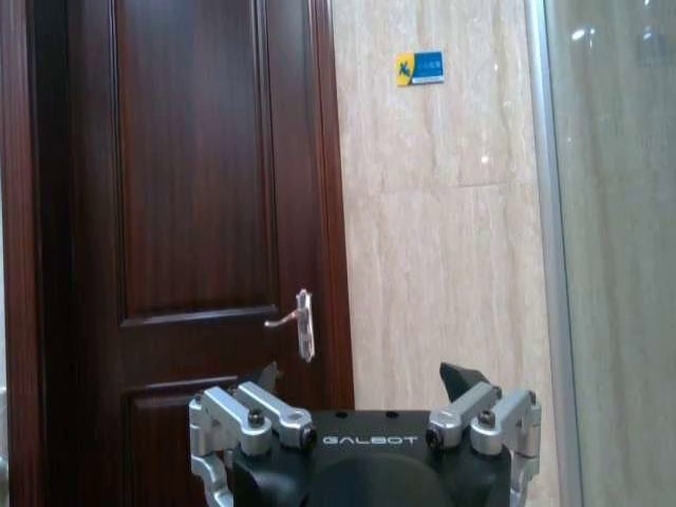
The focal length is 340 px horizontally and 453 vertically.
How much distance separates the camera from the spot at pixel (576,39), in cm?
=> 79.4
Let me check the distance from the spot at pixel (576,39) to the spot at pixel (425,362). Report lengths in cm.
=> 66.0
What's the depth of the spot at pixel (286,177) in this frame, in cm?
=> 95.1
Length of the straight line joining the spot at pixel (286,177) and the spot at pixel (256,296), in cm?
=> 25.7
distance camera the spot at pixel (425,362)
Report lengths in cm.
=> 84.3
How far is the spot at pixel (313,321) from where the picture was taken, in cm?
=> 92.0
